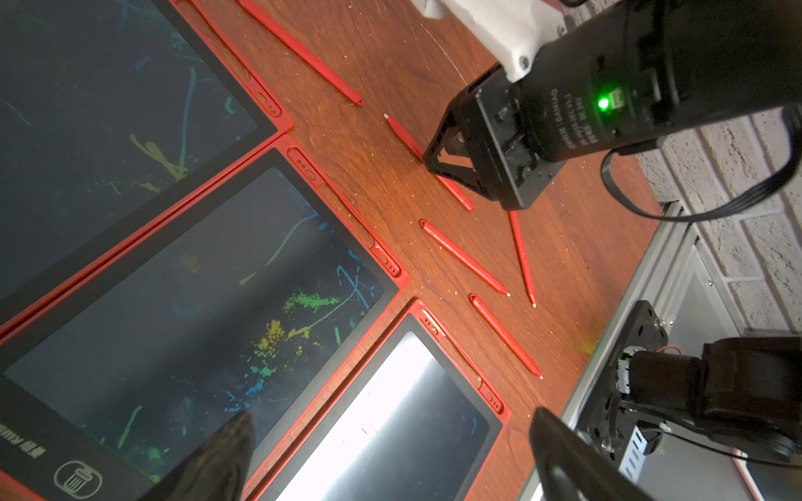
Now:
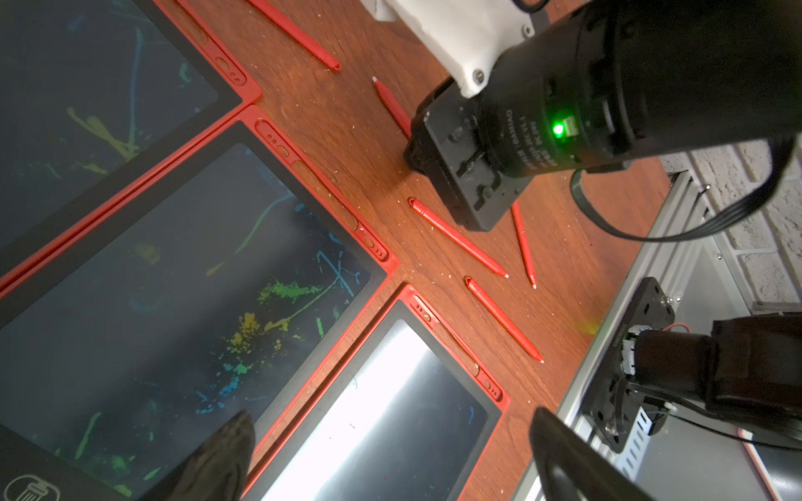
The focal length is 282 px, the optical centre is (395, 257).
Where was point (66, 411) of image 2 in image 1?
[112, 404]
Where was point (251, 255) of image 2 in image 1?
[279, 268]
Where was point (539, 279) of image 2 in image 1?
[539, 299]
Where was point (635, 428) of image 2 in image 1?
[631, 446]
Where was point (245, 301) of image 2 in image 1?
[272, 309]
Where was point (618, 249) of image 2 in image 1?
[613, 273]
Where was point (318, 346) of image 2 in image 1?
[335, 353]
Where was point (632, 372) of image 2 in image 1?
[626, 391]
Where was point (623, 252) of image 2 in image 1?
[618, 276]
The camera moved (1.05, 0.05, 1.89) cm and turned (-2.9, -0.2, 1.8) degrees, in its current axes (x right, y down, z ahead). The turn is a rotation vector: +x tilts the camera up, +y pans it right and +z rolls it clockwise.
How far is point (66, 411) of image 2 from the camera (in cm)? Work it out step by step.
Match in image 1: (112, 404)
Lens distortion: small, but non-square pixels can throw off triangulation
Estimated depth: about 13.8 cm
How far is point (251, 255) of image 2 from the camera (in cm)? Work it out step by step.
Match in image 1: (279, 268)
Lens distortion: small
With the camera's turn undone = (279, 268) rotated by (2.9, 0.2, -1.8) degrees = (280, 257)
Parallax in x = 280 - 251 = 29 px
Pixels from centre = 280 - 395 = -115 px
Depth = (focal length * move right - pixels from centre * move ahead) / parallax = (282 * 1.05 - (-115) * 1.89) / 29 = (296.1 - (-217.35)) / 29 = 513.45 / 29 = 17.7 cm
